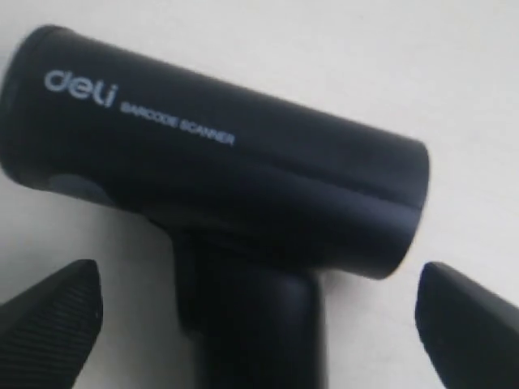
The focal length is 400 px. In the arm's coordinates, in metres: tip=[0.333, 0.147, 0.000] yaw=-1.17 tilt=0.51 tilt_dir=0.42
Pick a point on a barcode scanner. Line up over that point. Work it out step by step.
Barcode scanner: at (219, 178)
Going straight down, the gripper lands at: (263, 290)
Error right in the image ~ -0.012 m
Error up in the image ~ 0.030 m
Image right, in the arm's axes = (cos(yaw), sin(yaw)) = (cos(-1.17), sin(-1.17)) = (0.390, -0.921)
Image up, in the arm's axes = (-sin(yaw), cos(yaw)) = (0.921, 0.390)
Move = error right * image right + error up * image up = -0.012 * (0.390, -0.921) + 0.030 * (0.921, 0.390) = (0.023, 0.023) m
New position = tip + move = (0.333, 0.147) + (0.023, 0.023) = (0.356, 0.170) m
Distance to move = sqrt(0.023**2 + 0.023**2) = 0.033 m
Lined up before moving (within 0.02 m)? 0.033 >= 0.02, so no
